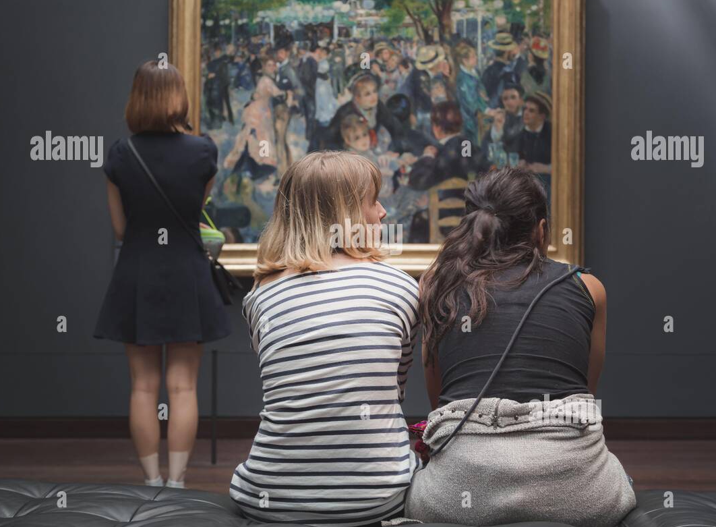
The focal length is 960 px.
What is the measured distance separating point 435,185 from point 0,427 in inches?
141

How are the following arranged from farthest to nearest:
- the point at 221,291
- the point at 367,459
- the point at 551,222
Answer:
the point at 551,222, the point at 221,291, the point at 367,459

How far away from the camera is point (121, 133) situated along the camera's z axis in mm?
6926

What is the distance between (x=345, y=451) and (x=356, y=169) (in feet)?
2.62

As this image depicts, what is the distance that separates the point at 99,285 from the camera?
696cm

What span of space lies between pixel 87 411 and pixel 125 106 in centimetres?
222

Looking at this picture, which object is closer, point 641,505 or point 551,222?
point 641,505

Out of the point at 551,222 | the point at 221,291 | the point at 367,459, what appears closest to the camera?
the point at 367,459

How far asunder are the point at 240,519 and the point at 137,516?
0.30m

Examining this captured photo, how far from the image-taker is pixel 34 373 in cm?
691

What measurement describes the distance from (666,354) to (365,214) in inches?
186

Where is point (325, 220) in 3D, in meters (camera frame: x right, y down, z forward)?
(-0.09, -0.12, 2.75)

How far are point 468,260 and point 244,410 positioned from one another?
14.7ft

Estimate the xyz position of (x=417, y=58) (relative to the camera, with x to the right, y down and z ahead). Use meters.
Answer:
(0.42, -1.46, 6.82)

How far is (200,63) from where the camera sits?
22.4 feet

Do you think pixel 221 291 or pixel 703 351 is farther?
pixel 703 351

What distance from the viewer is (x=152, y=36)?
693 cm

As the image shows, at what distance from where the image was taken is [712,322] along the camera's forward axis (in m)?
6.87

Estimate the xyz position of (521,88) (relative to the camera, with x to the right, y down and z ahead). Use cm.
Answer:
(116, -124, 682)

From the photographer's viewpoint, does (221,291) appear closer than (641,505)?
No

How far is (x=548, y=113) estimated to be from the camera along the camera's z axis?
22.4ft

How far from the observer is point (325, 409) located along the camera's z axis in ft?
8.35

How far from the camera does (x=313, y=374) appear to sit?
2566mm
